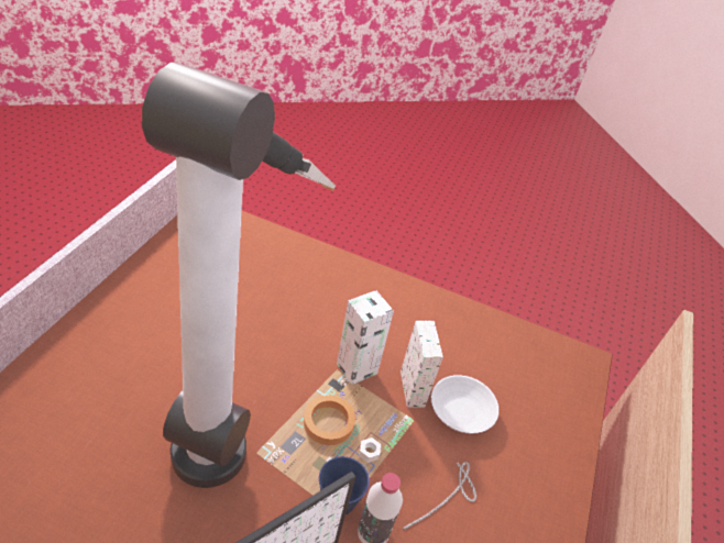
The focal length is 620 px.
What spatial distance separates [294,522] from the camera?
69.7 cm

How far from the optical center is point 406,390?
134.5cm

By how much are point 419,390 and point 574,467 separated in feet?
1.17

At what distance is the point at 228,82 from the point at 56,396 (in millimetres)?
836

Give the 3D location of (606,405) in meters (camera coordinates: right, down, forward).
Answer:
(0.959, 0.524, 2.439)

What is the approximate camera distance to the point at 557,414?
1.38 m

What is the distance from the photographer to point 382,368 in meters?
1.40

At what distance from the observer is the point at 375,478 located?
3.952 ft

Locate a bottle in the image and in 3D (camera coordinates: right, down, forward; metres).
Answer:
(381,511), at (0.031, 0.394, 1.018)

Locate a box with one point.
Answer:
[363, 336]

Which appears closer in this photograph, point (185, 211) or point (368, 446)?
point (185, 211)

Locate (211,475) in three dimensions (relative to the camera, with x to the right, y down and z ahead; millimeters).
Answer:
(-272, 369, 1125)

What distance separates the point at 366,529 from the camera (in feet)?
3.52

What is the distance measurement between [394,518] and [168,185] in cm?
100.5

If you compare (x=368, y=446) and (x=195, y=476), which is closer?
(x=195, y=476)

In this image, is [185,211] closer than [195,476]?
Yes

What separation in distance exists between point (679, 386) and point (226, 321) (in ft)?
2.99

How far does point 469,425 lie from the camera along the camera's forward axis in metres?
1.32

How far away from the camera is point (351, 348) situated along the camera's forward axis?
1.30 metres
